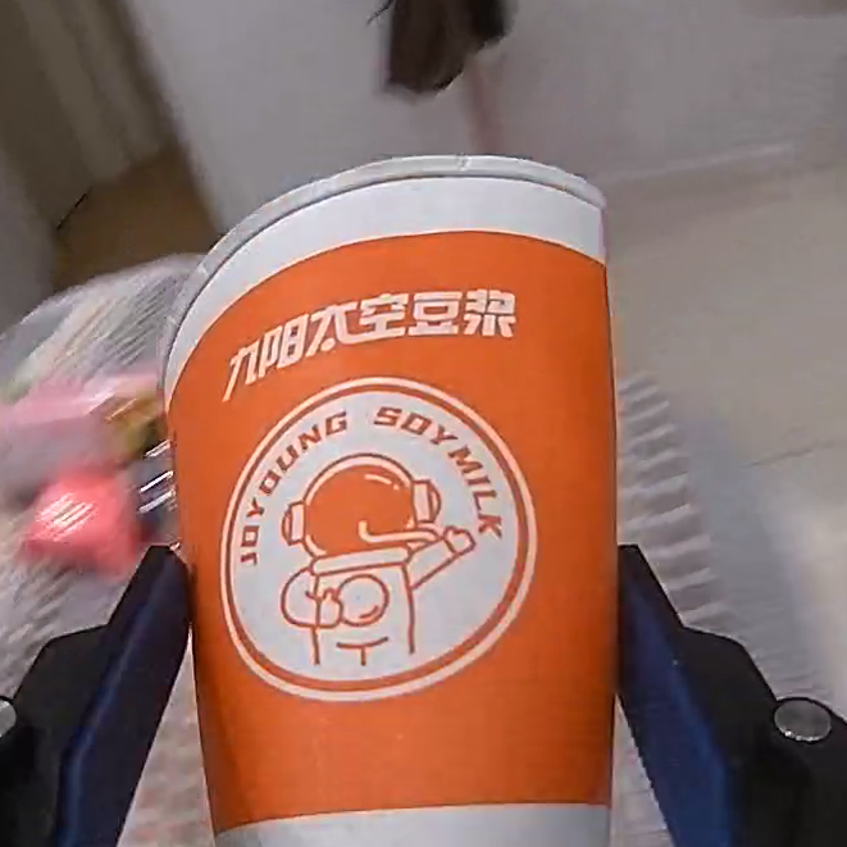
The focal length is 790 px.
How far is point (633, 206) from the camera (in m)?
1.83
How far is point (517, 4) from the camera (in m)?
1.58
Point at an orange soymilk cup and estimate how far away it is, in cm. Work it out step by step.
Pixel: (385, 367)
Edge pixels: (183, 545), (614, 519)
Span in pixels = √((614 - 183)² + (545 - 519)²) = 432 px
Physical span ≈ 6.0 cm
Depth = focal length · physical span / span in pixels = 790 · 6.0 / 432 = 11.0 cm
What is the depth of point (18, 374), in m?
0.43
